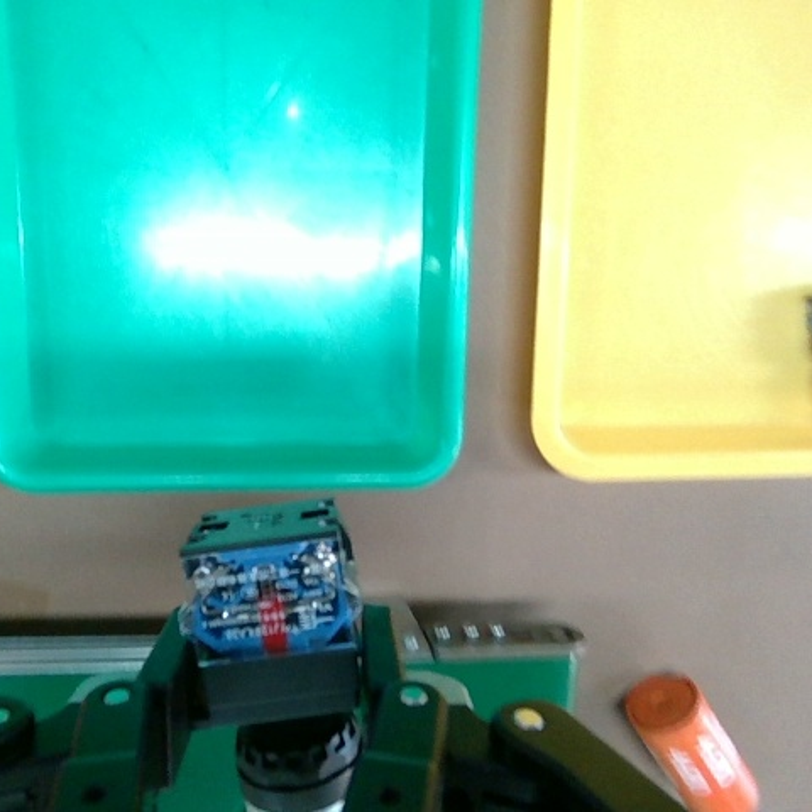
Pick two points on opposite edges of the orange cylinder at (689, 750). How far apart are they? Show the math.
Real size ≈ 4.5 cm
Edges: (661, 771), (723, 727)
Size in pixels = √((723 - 661)² + (771 - 727)²) = 76 px
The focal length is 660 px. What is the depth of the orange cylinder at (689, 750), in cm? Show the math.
Depth = focal length · real size / size in pixels = 660 · 4.5 / 76 = 39.1 cm
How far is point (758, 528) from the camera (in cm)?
40.3
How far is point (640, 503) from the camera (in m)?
0.393
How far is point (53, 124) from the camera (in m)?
0.331
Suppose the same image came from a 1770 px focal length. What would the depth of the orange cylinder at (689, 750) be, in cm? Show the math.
Depth = focal length · real size / size in pixels = 1770 · 4.5 / 76 = 104.8 cm
